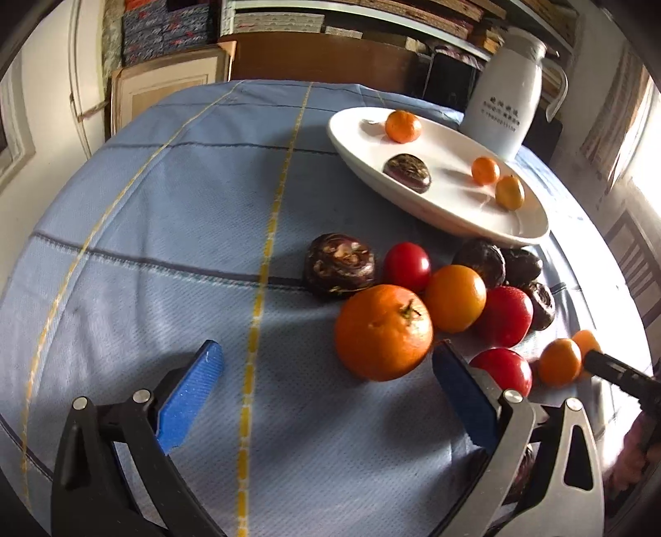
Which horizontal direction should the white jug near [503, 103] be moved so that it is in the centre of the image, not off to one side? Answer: left
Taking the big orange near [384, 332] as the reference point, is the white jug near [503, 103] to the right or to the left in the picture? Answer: right
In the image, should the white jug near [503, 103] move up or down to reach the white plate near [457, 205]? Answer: down
